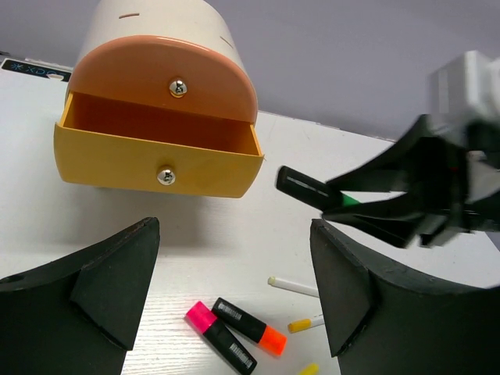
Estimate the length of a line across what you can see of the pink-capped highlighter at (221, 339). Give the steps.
Real span ≈ 2.5 cm
Edges: (214, 347), (229, 332)
Span in pixels = √((229 - 214)² + (347 - 332)²) = 21 px
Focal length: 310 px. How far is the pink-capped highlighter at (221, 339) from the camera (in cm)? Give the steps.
Distance = focal length × real span / span in pixels = 310 × 2.5 / 21 = 36.9 cm
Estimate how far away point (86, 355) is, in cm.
8.3
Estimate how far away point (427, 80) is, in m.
0.804
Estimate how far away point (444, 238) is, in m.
0.227
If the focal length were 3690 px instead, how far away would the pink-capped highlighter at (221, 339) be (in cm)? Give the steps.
Distance = focal length × real span / span in pixels = 3690 × 2.5 / 21 = 439.3 cm
